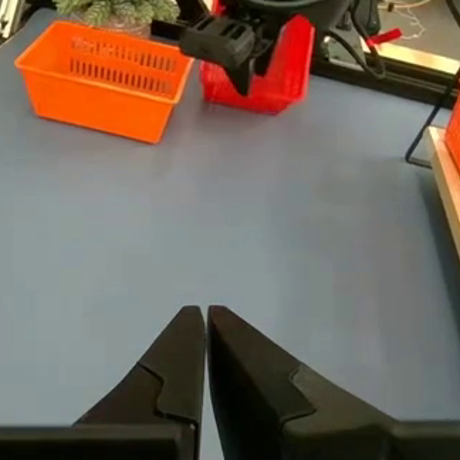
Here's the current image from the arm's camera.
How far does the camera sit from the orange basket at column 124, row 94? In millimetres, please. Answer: 404 mm
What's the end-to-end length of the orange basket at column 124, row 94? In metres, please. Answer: 0.163 m
